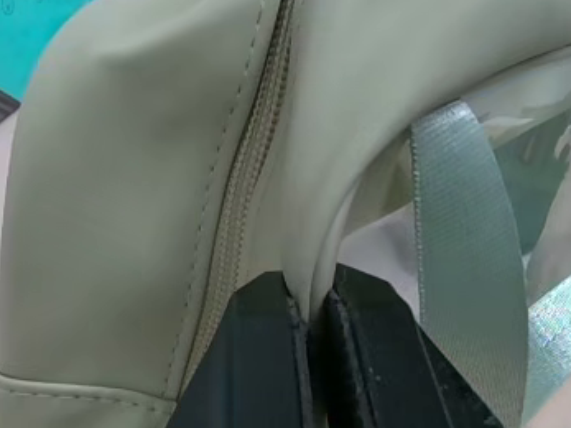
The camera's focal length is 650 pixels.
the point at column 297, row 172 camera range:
9.5 cm
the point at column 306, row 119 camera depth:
9.9 cm
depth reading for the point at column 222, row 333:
7.5 cm
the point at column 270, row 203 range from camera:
11.0 cm
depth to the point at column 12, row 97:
48.7 cm
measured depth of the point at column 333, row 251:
8.8 cm
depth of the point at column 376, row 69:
10.5 cm
